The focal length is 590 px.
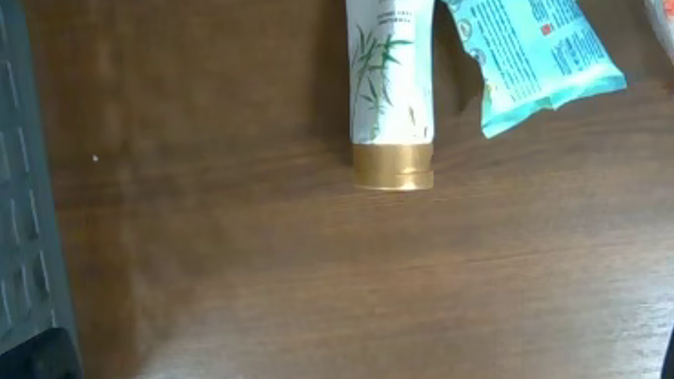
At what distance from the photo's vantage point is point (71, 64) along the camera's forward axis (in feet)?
1.232

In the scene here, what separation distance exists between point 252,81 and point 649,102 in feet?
0.824

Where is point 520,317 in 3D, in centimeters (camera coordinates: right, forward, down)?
(12.3, 39.5, 8.6)

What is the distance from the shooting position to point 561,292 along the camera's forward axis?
0.389 meters

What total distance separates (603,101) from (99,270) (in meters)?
0.345

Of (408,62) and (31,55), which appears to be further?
(31,55)

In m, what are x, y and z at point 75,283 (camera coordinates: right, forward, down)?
(-0.172, 0.408, 0.061)

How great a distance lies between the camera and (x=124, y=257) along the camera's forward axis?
402 mm

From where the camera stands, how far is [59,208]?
39.6 cm

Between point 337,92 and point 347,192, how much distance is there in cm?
6.4

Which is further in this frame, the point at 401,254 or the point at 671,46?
the point at 401,254

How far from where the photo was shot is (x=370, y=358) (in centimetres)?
40.7

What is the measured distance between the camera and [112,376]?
1.380ft

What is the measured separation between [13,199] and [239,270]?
0.454 ft

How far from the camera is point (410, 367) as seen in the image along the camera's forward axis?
407 mm

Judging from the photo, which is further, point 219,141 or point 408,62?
point 219,141

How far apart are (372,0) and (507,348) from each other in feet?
0.807

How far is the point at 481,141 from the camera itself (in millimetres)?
371

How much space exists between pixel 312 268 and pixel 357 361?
72 mm

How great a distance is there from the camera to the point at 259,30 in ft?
1.194

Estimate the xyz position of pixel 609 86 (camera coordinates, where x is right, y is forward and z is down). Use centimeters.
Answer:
(15.4, 32.1, -5.8)
